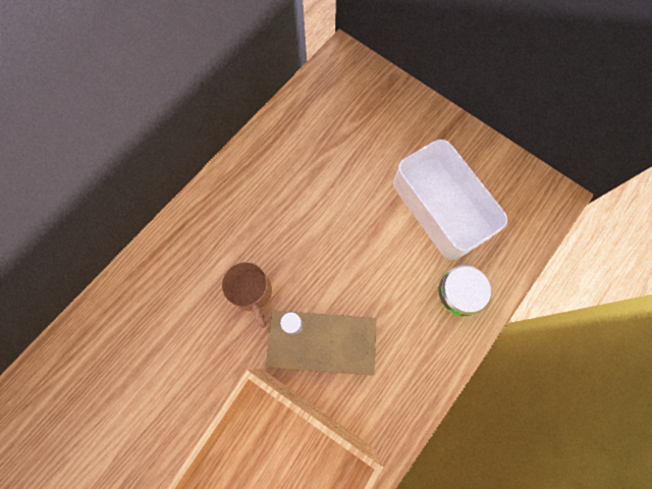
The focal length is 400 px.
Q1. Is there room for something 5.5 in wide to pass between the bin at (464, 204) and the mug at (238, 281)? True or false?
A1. true

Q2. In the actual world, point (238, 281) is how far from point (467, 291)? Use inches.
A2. 15.6

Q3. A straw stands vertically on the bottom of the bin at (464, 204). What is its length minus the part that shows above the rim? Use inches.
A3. 2.5

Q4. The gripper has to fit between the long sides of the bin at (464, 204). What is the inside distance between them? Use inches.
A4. 4.1

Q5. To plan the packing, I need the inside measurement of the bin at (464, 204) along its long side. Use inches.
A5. 7.5

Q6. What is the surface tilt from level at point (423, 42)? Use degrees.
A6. 90

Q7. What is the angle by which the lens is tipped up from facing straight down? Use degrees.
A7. 16

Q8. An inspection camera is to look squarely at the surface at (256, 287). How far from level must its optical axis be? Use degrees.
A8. 90

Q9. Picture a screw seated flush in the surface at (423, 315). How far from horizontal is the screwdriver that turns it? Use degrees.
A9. 90

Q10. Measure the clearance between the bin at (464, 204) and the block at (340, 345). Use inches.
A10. 6.8

